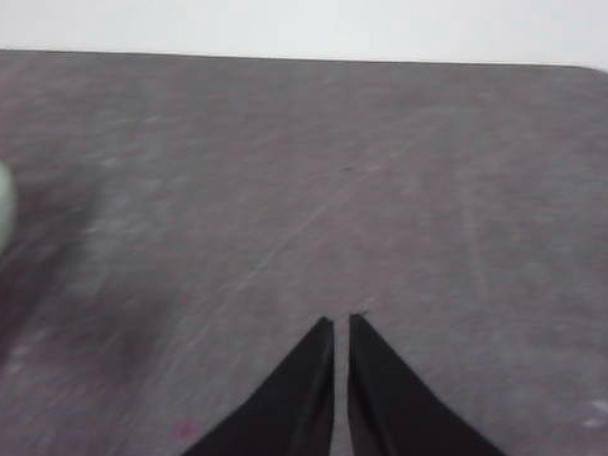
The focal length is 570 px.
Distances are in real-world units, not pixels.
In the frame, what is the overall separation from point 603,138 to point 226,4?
441mm

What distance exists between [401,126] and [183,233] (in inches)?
9.98

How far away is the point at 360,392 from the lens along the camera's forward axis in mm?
100

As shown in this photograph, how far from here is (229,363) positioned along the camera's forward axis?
0.949ft

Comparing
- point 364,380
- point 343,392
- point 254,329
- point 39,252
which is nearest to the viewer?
point 364,380

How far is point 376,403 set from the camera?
0.285ft

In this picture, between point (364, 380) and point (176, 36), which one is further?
point (176, 36)

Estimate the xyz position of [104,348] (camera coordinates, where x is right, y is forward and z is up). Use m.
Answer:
(-0.099, 0.296, -0.060)

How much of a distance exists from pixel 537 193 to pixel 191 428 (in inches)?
12.51

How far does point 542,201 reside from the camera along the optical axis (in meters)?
0.43

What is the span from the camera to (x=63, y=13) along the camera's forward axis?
0.67 metres

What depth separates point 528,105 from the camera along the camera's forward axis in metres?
0.60

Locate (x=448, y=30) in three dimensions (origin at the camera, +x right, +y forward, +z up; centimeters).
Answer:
(17.8, 68.8, 24.5)

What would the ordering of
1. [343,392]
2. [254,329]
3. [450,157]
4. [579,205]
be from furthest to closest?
[450,157] > [579,205] > [254,329] > [343,392]

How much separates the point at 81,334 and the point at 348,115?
0.34 m

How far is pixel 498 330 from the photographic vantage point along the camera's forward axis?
1.025ft

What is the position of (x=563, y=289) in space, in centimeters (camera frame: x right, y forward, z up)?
(15.9, 34.3, -3.8)

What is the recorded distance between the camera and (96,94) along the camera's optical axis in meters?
0.57

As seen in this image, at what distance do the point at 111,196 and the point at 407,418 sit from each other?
370mm

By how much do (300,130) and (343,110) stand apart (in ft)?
0.23

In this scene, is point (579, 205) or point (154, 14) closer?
point (579, 205)

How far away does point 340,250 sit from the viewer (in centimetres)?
36.9

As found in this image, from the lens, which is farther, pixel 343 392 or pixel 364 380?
pixel 343 392
